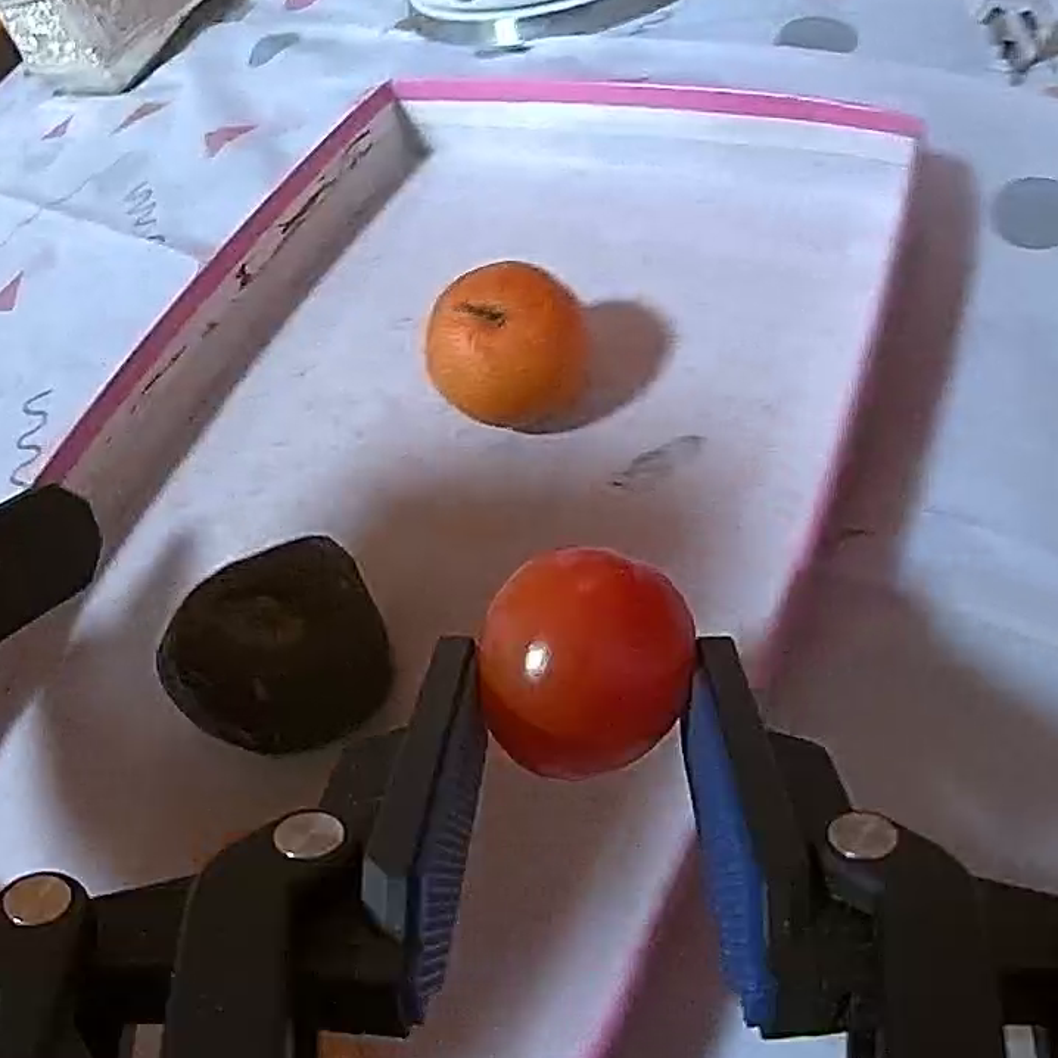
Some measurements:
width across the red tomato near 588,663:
27 mm
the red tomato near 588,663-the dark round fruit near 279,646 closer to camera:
the red tomato
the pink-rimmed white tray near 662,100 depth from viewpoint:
268 mm
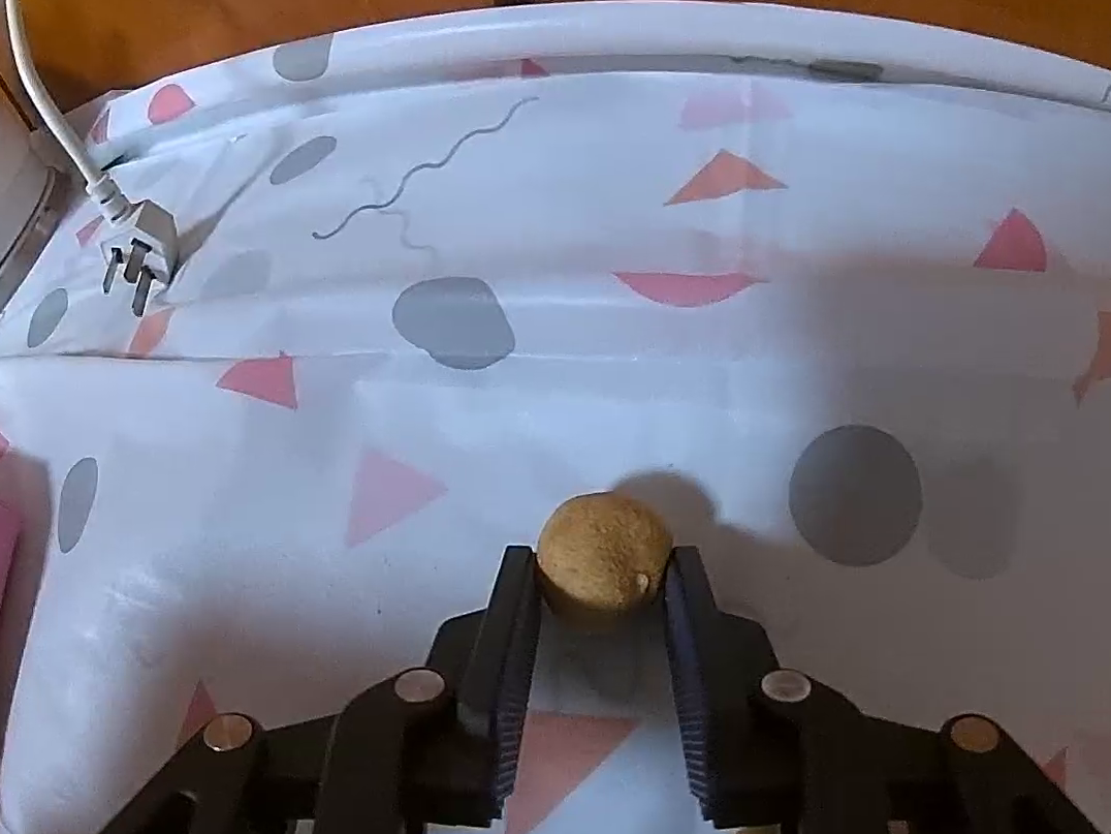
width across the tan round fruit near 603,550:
24 mm
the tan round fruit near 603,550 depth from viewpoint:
111 mm
